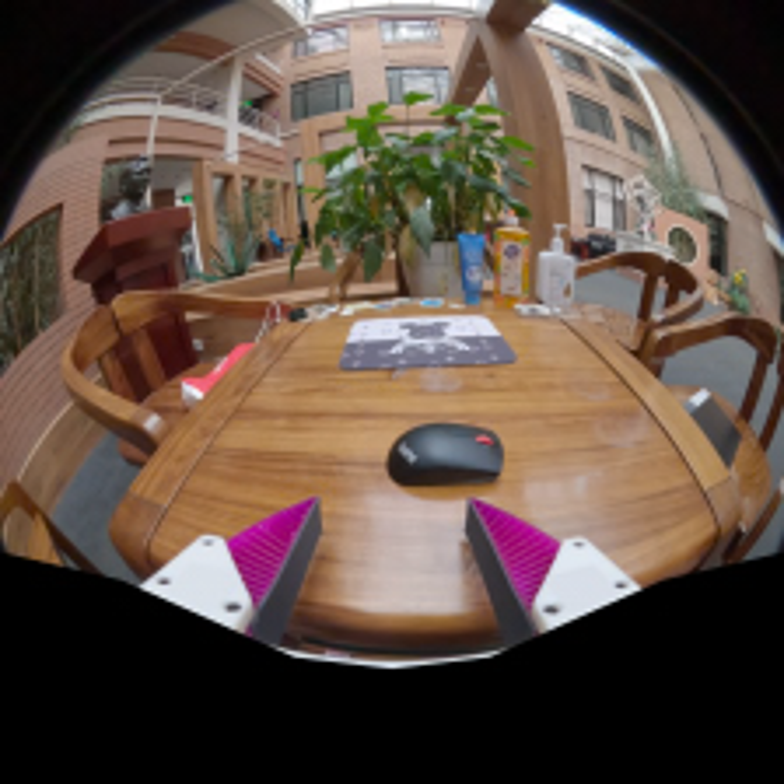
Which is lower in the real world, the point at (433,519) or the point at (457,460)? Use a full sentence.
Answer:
Of the point at (433,519) and the point at (457,460), the point at (433,519) is lower.
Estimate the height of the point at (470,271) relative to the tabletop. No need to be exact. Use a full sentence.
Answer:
The point at (470,271) is 7 centimeters above the tabletop.
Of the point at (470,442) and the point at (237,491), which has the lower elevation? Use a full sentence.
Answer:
The one that's lower is the point at (237,491).
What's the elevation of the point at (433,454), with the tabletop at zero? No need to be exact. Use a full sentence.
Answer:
The point at (433,454) is 2 centimeters above the tabletop.
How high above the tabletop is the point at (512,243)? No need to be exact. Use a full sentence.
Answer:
Relative to the tabletop, the height of the point at (512,243) is 14 centimeters.
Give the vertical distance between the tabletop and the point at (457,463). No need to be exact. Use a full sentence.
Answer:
Relative to the tabletop, the height of the point at (457,463) is 2 centimeters.
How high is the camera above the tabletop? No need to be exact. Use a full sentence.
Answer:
The lens's height over the tabletop is 19 centimeters.
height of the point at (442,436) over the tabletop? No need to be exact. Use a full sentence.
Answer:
The point at (442,436) is 3 centimeters above the tabletop.
